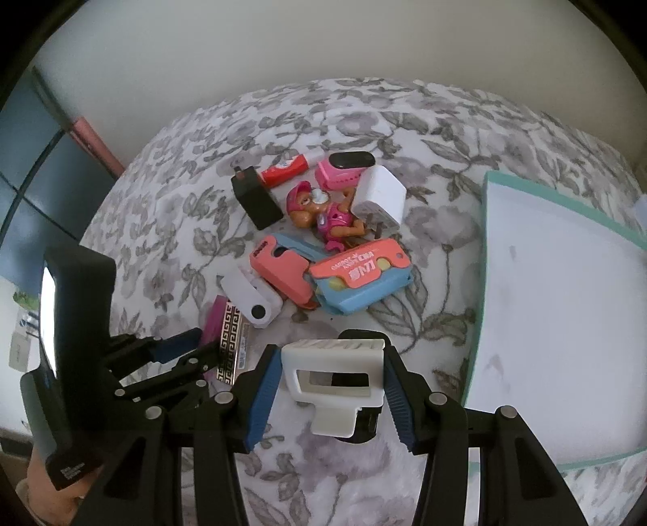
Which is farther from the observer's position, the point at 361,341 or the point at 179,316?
the point at 179,316

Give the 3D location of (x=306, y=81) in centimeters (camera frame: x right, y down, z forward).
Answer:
(-4.7, -44.4, 40.7)

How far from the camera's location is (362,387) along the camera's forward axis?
11.8 cm

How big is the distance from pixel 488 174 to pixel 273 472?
31.1 cm

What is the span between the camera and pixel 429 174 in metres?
0.225

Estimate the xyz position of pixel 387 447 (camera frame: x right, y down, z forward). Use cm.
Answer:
(4.1, 11.3, 14.4)

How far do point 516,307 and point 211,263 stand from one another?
0.956ft

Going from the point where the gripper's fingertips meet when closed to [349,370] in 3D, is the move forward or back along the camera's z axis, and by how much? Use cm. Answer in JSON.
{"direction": "back", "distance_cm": 2.0}

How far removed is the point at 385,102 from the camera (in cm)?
30.1

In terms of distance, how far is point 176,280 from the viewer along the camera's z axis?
9.93 inches

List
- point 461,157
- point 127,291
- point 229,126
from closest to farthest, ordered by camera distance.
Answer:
point 461,157, point 127,291, point 229,126

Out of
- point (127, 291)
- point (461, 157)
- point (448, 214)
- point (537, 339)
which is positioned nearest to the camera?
point (537, 339)

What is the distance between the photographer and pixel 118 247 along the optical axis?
0.335 metres

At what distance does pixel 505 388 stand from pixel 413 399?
0.403 feet

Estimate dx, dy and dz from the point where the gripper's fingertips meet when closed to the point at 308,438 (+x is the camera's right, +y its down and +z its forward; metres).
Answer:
(-0.015, 0.076, 0.030)

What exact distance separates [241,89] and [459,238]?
25.56 inches

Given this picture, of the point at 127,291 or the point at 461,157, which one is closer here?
the point at 461,157

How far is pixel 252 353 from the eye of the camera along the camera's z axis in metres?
0.196

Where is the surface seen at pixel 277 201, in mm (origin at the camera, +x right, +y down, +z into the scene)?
(-56, -92, 257)

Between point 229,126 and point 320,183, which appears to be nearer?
point 320,183

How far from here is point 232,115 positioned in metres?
0.414

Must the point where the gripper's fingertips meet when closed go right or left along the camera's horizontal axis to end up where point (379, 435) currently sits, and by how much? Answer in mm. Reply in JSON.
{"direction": "right", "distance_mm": 35}

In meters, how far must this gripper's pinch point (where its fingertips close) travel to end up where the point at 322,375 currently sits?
0.012

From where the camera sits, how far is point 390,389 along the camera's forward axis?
97 millimetres

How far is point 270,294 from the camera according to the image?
202 millimetres

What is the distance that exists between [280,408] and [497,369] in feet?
0.542

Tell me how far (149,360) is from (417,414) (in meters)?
0.194
